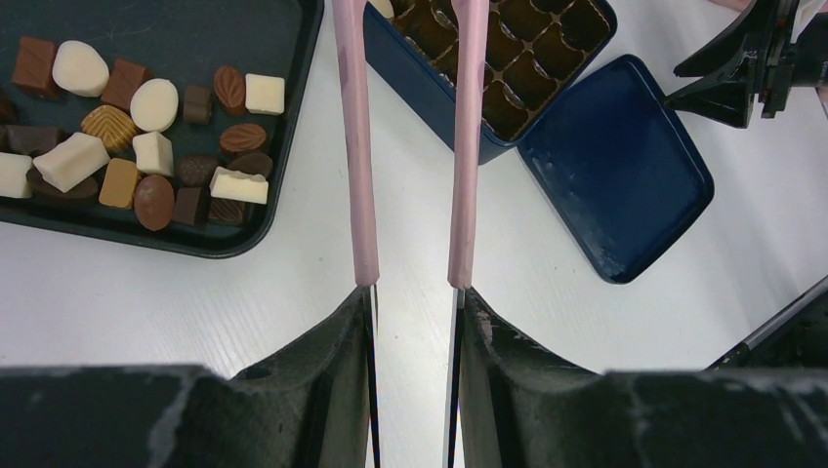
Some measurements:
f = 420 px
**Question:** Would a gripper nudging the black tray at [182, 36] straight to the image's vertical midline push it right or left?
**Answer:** right

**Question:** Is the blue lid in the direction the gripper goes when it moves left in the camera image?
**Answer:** no

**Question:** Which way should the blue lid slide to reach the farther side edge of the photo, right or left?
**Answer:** left

